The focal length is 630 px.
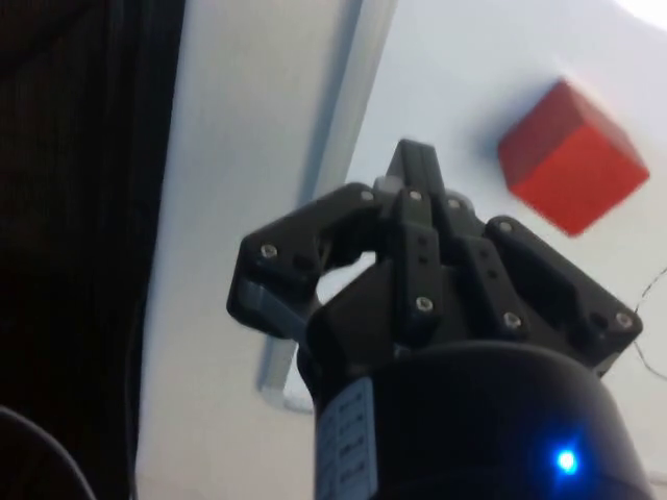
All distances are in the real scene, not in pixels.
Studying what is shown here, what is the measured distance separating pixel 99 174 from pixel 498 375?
1374mm

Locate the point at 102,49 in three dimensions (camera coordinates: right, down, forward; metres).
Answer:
(-0.435, -0.396, 1.194)

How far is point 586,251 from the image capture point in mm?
411

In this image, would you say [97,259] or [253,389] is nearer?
[253,389]

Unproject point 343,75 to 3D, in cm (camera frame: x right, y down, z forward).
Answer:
(0.4, -10.3, 35.4)

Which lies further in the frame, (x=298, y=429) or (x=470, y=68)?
(x=298, y=429)

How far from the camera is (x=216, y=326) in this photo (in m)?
0.49

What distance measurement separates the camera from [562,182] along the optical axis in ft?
1.03

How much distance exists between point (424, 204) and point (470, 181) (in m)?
0.22

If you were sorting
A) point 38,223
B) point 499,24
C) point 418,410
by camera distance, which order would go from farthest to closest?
point 38,223 → point 499,24 → point 418,410

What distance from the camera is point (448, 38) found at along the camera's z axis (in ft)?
1.10

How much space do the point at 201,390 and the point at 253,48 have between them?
0.30 metres

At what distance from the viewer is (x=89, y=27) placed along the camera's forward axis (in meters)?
1.17

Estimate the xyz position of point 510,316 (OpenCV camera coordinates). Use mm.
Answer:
(38, 12, 137)

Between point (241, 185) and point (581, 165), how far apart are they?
20.4 centimetres

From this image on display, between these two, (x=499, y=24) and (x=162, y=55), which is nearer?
(x=499, y=24)

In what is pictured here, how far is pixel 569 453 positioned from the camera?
102 millimetres

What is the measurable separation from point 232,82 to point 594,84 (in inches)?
7.84

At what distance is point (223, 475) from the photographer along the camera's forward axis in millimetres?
621

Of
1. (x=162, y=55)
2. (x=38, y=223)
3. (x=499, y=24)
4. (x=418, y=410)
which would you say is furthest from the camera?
(x=38, y=223)

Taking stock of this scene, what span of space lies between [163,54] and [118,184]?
32.0cm

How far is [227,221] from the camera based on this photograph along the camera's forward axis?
0.42m

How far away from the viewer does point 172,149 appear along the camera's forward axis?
394 mm
